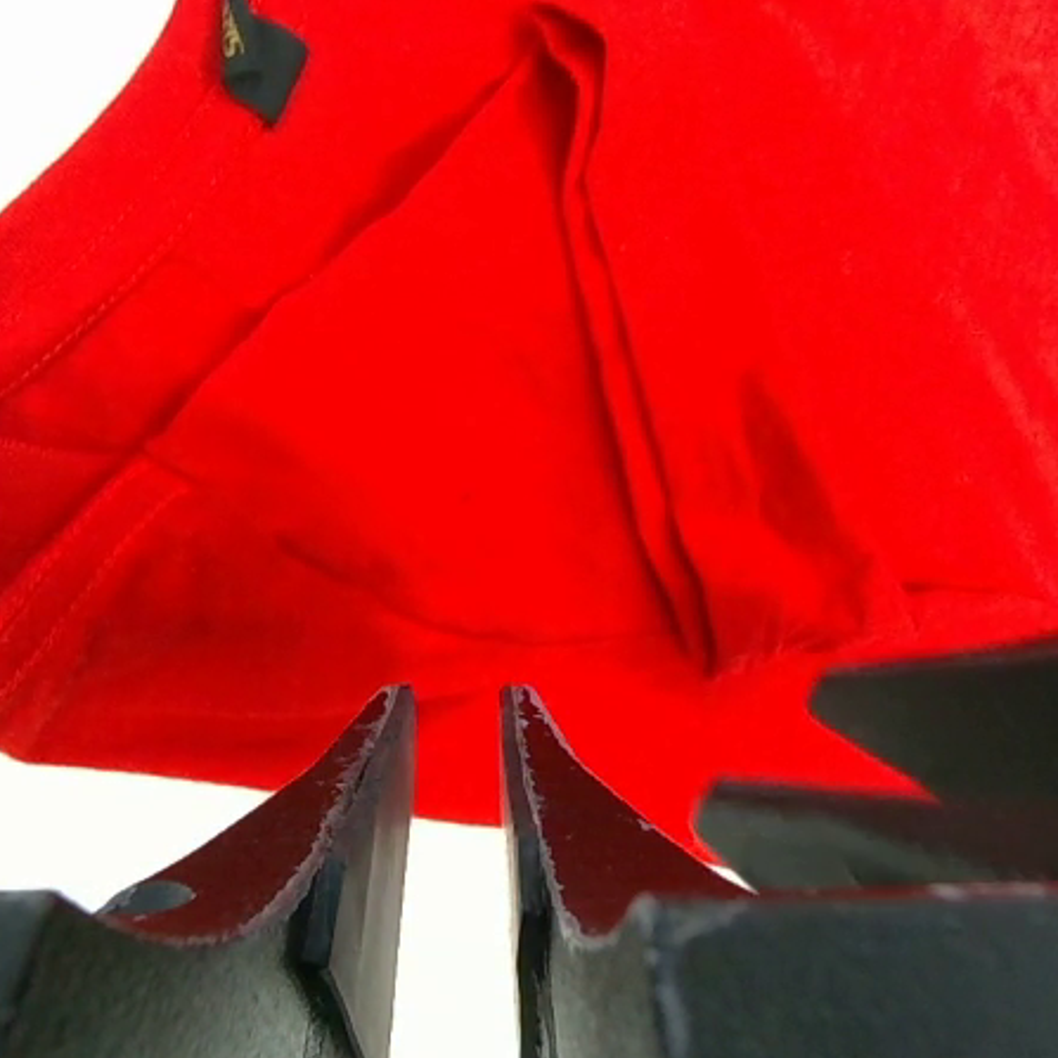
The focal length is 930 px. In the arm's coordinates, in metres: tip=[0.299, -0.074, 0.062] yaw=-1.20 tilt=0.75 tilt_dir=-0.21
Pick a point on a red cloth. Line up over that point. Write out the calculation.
Red cloth: pixel (649, 349)
Going straight down, the gripper lands at: (369, 624)
Error right in the image ≈ 0.068 m
Error up in the image ≈ 0.054 m
Image right, in the arm's axes = (cos(yaw), sin(yaw)) = (cos(-1.20), sin(-1.20)) = (0.362, -0.932)
Image up, in the arm's axes = (-sin(yaw), cos(yaw)) = (0.932, 0.362)
Move = error right * image right + error up * image up = 0.068 * (0.362, -0.932) + 0.054 * (0.932, 0.362) = (0.075, -0.044) m
New position = tip + move = (0.299, -0.074) + (0.075, -0.044) = (0.374, -0.118) m
Distance to move = sqrt(0.075^2 + (-0.044)^2) = 0.087 m
Lined up before the move (within 0.02 m)? 0.087 >= 0.02, so no
